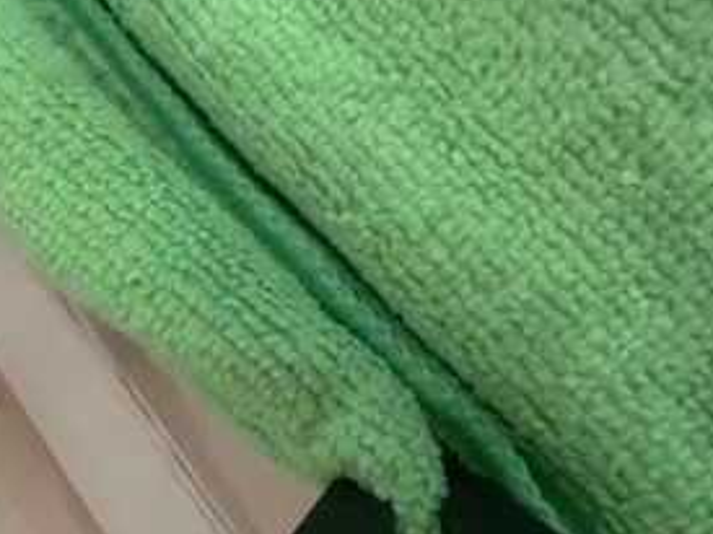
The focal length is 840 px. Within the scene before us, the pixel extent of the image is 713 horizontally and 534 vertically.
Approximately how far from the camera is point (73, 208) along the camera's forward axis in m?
0.112

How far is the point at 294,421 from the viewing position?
98 millimetres

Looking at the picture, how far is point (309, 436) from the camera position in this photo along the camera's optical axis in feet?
0.320

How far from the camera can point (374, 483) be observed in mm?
90

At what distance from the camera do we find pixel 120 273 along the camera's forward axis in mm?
109

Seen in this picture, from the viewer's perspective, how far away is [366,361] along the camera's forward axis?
0.098 meters

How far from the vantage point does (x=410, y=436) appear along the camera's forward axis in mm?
92

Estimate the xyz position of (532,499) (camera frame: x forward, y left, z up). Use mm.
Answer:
(91, -19, -25)

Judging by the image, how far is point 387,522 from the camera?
0.267ft

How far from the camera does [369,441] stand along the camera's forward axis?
92 millimetres
